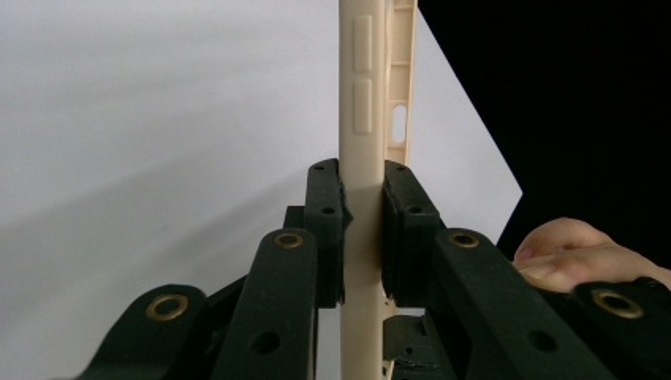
Say which is nearer to the lens: the spot at x=223, y=68 or the spot at x=573, y=312.

The spot at x=573, y=312.

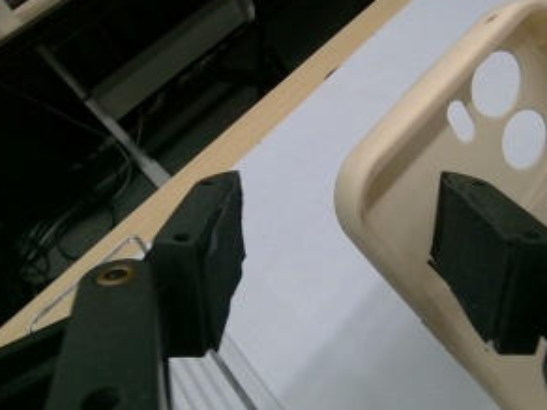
Say which is nearer to the lens: the spot at x=40, y=360 or the spot at x=291, y=152.

The spot at x=40, y=360.

